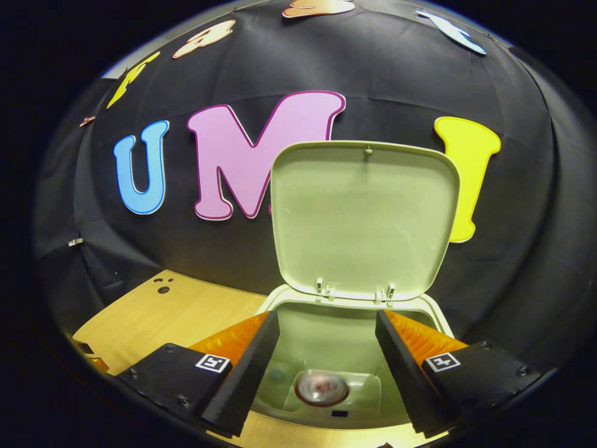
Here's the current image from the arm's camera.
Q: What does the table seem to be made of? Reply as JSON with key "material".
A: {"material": "wood"}
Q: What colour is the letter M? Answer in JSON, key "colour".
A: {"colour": "pink"}
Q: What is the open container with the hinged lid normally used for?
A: It is normally used for holding things, such as rubbish or small items.
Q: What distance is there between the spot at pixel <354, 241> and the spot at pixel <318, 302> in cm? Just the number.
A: 10.3
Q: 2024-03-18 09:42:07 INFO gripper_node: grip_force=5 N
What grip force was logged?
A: The logged grip force was 5 N.
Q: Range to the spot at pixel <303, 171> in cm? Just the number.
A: 19.0
